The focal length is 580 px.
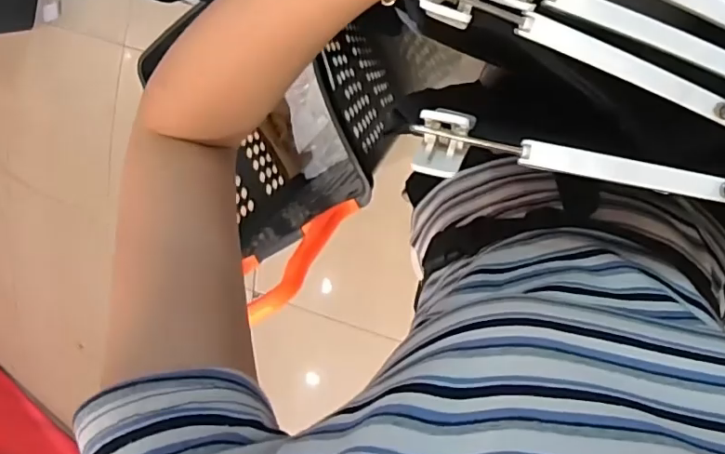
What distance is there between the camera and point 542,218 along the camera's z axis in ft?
1.352

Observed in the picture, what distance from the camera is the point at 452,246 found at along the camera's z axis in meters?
0.450

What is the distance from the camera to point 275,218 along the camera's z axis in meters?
1.239

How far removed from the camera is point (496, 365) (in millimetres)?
226

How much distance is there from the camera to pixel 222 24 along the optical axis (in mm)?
256

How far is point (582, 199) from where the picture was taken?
39.5 centimetres
